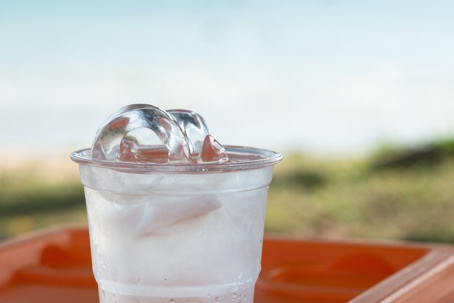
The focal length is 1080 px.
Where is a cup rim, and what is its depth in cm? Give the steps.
Position in the image: (169, 168)
Edge pixels: (72, 159), (281, 159)
Apparent size = 281 - 72 = 209 px
Actual size: about 9.4 cm
Depth = focal length * actual size / apparent size = 1080 * 9.4 / 209 = 48.6 cm
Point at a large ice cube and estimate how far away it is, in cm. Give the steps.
Position in the image: (140, 121)
Edge pixels: (96, 133), (185, 134)
Apparent size = sqrt((185 - 96)^2 + (134 - 133)^2) = 89 px
Actual size: about 4.0 cm
Depth = focal length * actual size / apparent size = 1080 * 4.0 / 89 = 48.5 cm
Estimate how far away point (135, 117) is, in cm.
48.5
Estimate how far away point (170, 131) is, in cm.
49.0
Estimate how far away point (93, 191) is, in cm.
49.4
